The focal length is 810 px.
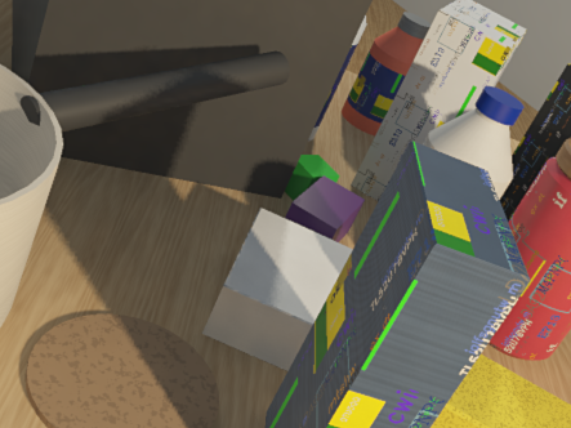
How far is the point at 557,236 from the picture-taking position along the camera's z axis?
52.2 centimetres

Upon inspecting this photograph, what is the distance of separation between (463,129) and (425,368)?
270 mm

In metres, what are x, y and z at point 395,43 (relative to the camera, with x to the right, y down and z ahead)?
(0.105, -0.164, 0.773)

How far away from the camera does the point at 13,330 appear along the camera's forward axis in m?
0.417

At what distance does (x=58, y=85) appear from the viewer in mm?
531

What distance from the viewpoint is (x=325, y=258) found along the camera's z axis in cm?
51.2

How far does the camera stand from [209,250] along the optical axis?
1.768ft

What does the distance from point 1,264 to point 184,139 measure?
0.753 feet

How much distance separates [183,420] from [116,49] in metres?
0.248

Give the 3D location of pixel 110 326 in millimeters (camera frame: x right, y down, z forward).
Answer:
(-94, 60, 439)

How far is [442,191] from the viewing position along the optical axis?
1.040 ft

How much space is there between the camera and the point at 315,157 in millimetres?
647

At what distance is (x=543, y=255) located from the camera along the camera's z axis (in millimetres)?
531
